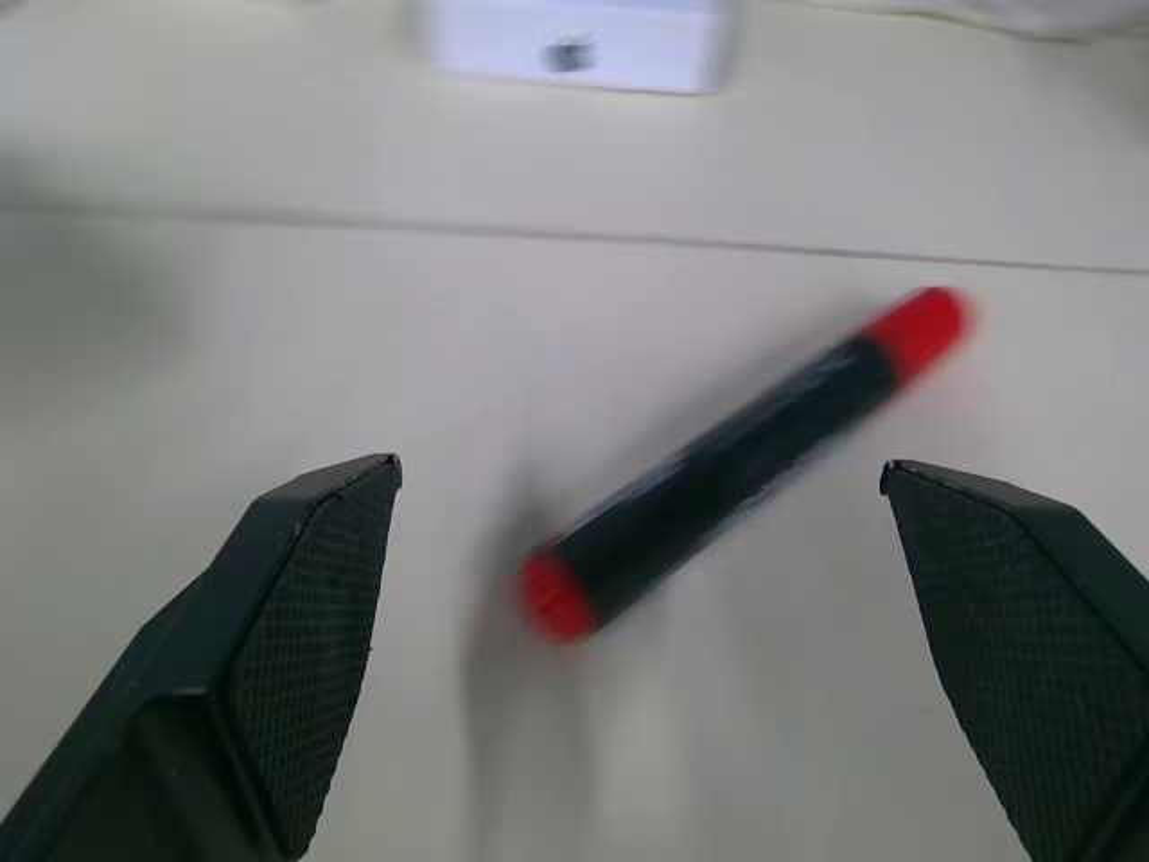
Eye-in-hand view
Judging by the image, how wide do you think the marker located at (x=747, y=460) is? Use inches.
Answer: 0.7 inches
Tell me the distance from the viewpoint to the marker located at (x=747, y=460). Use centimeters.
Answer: 14.3 centimeters
